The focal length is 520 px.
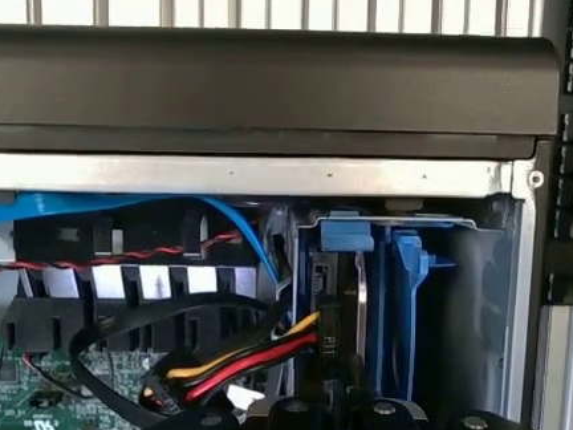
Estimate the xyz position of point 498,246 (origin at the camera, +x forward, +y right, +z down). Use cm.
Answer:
(17.9, 7.3, 1.1)

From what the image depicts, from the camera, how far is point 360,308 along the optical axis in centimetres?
17.8

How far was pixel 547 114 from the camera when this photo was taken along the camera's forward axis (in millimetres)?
152

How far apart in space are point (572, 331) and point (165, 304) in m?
0.269

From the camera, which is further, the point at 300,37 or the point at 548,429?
the point at 548,429

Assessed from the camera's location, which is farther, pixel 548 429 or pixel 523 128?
pixel 548 429

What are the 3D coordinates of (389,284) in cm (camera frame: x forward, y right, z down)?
(21.3, 4.2, 2.9)

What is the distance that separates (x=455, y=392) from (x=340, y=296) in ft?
0.258

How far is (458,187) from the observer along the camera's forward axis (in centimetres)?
15.4

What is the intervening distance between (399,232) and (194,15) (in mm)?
205

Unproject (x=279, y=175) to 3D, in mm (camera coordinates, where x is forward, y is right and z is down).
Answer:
(153, -2, -11)

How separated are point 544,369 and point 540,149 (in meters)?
0.244

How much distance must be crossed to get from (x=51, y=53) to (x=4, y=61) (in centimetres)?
1.3

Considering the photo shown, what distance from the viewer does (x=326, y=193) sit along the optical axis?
154 millimetres

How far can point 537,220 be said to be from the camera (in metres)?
0.157

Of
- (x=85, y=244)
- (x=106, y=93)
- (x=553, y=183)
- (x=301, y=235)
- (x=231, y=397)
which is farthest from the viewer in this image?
(x=553, y=183)

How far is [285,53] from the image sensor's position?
5.92 inches

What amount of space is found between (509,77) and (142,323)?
0.172 metres

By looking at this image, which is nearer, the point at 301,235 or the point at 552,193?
the point at 301,235

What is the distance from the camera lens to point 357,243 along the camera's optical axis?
16.5cm

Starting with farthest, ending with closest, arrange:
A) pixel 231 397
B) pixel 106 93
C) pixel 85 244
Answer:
pixel 231 397, pixel 85 244, pixel 106 93

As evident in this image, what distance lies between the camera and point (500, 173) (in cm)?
15.5

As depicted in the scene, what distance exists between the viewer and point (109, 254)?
0.702 ft
